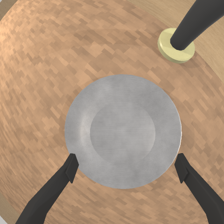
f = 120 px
- if the hand moves 5 cm straight ahead, does it still fall short of the plate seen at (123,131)
Yes or no?
= yes
- Tell me the sideways offset of the plate relative to the end effector. (Unit: centimetres)
= 0.6 left
